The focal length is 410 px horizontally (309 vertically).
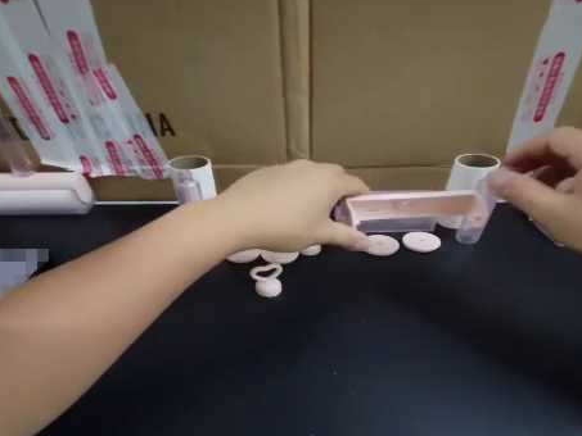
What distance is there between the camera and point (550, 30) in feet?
1.360

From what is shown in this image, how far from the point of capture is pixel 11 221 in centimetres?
51.2

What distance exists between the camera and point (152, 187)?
533 mm

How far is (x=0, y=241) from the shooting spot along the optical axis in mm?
521

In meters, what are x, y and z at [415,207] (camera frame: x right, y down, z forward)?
(0.110, -0.010, 0.363)

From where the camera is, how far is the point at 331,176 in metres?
0.295

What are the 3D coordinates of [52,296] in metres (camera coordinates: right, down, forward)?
(-0.123, 0.054, 0.204)

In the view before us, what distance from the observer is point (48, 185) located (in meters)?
0.485

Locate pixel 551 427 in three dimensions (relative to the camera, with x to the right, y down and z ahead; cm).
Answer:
(17.6, 18.5, 24.6)

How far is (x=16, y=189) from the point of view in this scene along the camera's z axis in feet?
1.601

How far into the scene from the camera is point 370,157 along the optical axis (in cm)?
51.5

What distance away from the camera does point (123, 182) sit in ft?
1.737
